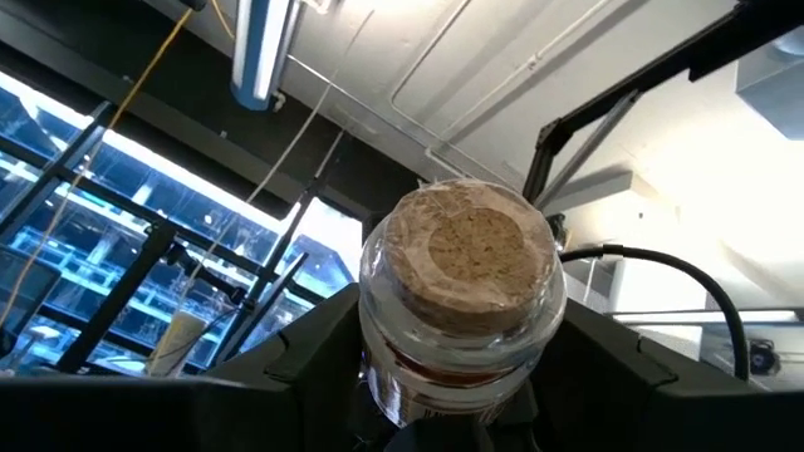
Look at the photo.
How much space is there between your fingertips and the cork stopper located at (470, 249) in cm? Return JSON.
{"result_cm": 4}
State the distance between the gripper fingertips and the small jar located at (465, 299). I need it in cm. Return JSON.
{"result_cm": 4}
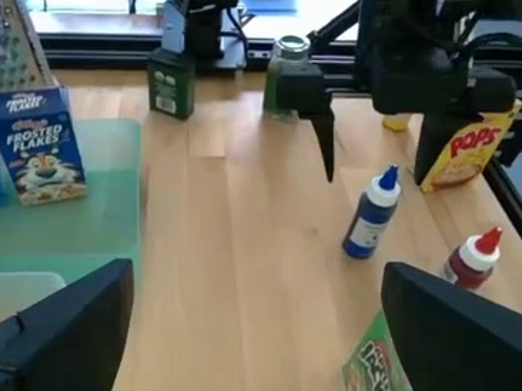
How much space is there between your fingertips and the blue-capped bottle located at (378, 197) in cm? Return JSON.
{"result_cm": 35}
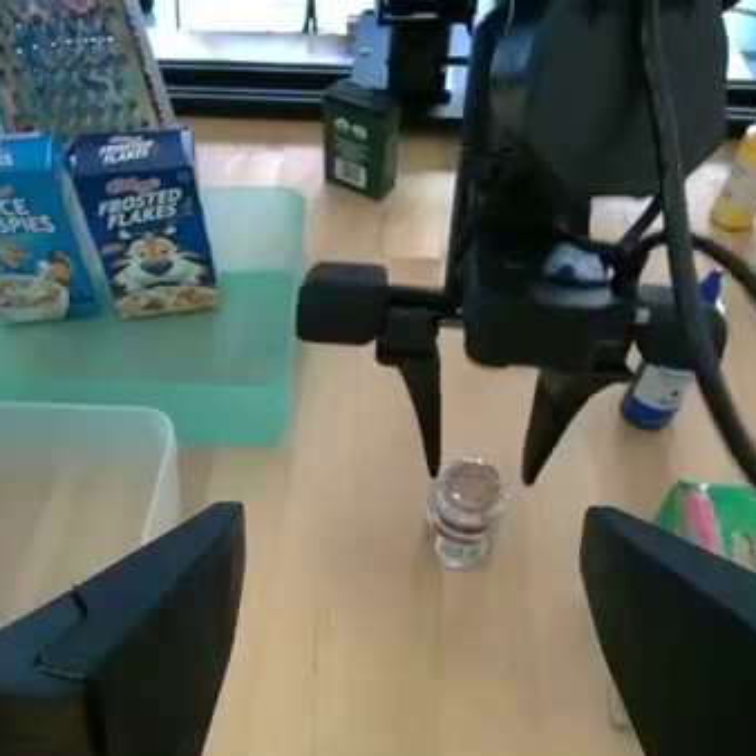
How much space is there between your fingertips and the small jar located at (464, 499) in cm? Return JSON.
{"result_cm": 26}
